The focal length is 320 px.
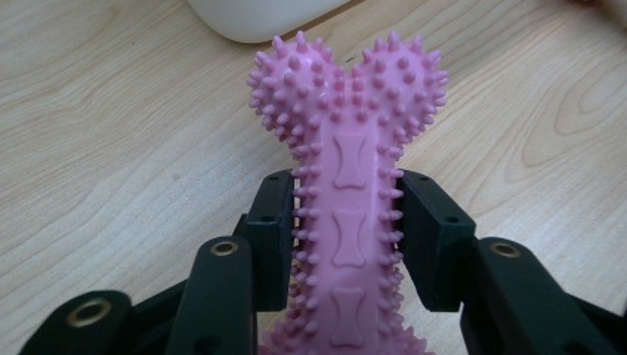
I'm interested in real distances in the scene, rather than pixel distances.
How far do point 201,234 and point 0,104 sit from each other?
13.1 centimetres

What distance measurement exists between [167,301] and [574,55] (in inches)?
9.87

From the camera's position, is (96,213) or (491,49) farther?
(491,49)

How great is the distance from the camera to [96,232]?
0.499 ft

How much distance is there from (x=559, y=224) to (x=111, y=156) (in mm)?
232

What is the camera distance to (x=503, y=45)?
0.196 m

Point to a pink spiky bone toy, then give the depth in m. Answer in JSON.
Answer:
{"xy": [348, 164], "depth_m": 0.073}

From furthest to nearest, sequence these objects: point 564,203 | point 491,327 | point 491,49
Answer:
1. point 491,49
2. point 564,203
3. point 491,327

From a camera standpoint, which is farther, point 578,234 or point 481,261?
point 578,234

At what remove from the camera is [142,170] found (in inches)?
6.38

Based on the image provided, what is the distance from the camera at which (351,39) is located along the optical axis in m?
0.193

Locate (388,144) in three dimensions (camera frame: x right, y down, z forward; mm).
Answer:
(18, -8, 77)

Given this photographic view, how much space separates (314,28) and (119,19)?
0.381 feet

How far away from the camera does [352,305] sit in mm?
69

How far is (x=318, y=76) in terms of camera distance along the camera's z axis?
77mm

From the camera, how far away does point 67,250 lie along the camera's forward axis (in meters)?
0.149

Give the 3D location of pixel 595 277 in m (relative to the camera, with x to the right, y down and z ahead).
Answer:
(0.137, 0.049, 0.155)

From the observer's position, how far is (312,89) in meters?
0.078
